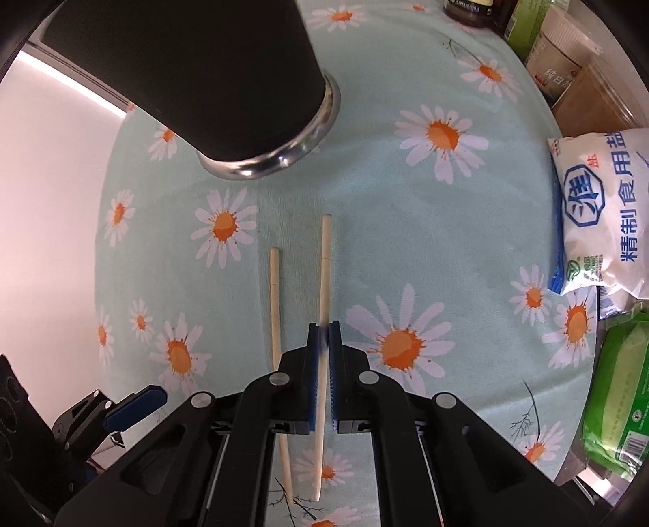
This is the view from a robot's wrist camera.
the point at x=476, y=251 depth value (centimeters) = 12.2
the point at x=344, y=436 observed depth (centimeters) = 12.9
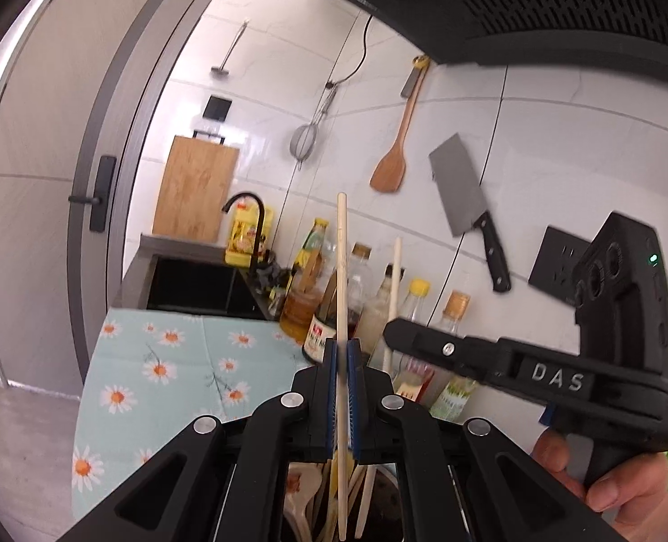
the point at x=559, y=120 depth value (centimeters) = 27.4
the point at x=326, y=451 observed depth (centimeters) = 6.4
